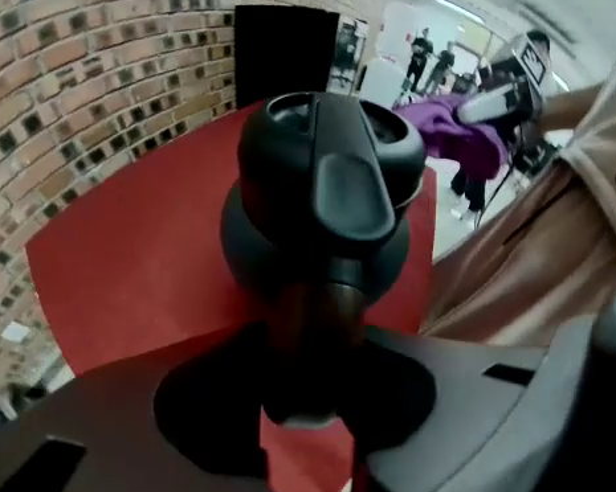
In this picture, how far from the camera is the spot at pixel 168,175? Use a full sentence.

The spot at pixel 168,175 appears at a camera distance of 310 mm.

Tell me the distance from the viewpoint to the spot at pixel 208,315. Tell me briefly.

The spot at pixel 208,315 sits 223 mm from the camera.

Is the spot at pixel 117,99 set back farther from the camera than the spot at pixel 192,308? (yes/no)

yes

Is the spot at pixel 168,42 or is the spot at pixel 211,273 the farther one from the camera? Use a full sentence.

Ranking the spot at pixel 168,42 and the spot at pixel 211,273 by depth, the farther comes out as the spot at pixel 168,42.

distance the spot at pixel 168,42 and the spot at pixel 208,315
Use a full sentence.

The 3D distance between the spot at pixel 168,42 and the spot at pixel 208,315 comes to 733 mm.

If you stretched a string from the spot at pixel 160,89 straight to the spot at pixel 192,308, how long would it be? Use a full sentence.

The vector from the spot at pixel 160,89 to the spot at pixel 192,308 has a length of 665 mm.

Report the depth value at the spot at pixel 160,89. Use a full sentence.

In this image, the depth of the spot at pixel 160,89 is roughly 401 mm.

